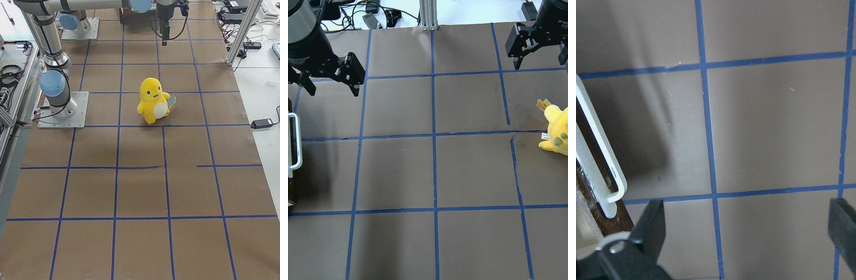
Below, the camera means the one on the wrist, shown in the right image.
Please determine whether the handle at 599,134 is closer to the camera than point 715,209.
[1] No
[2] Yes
2
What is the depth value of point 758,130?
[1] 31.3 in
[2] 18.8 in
2
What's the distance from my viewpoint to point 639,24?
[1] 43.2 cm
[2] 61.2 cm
1
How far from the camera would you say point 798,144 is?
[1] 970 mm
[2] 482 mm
2
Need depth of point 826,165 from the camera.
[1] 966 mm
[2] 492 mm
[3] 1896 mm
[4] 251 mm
2
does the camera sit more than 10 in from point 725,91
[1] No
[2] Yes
2
